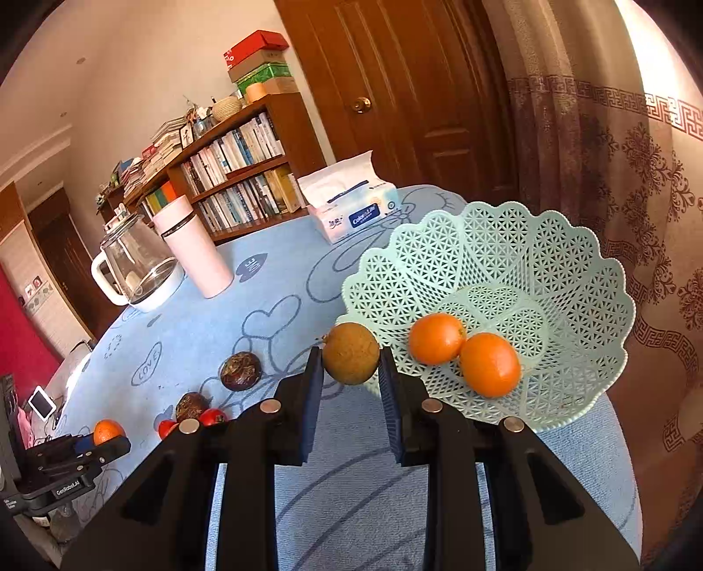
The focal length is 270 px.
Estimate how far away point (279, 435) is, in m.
0.069
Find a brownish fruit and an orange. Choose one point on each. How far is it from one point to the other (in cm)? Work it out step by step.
Brownish fruit: at (350, 352), depth ≈ 10.9 cm
Orange: at (489, 361), depth ≈ 14.1 cm
Gap across the image ≈ 8.5 cm
Depth gap = 14.1 - 10.9 = 3.2 cm
Distance = √(gap across the image² + depth gap²) = √(8.5² + 3.2²) = 9.1 cm
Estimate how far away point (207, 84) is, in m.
0.921
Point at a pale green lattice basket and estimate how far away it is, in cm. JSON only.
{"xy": [521, 276], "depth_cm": 21.2}
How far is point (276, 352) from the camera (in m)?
0.256
